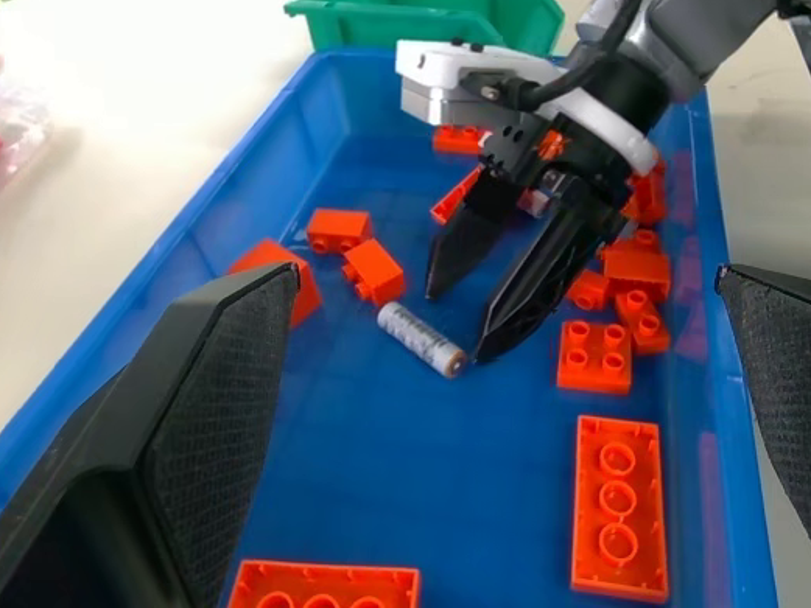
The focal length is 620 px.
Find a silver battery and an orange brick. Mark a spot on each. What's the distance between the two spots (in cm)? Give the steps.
Silver battery: pixel (413, 331), depth ≈ 27.0 cm
Orange brick: pixel (596, 350), depth ≈ 25.6 cm
Offset in the image plane ≈ 7.7 cm
Depth offset = 27.0 - 25.6 = 1.4 cm
Total distance = sqrt(offset in the image plane^2 + depth offset^2) = sqrt(7.7^2 + 1.4^2) = 7.8 cm
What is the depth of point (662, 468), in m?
0.222
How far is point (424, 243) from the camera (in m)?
0.323
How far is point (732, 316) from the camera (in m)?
0.099
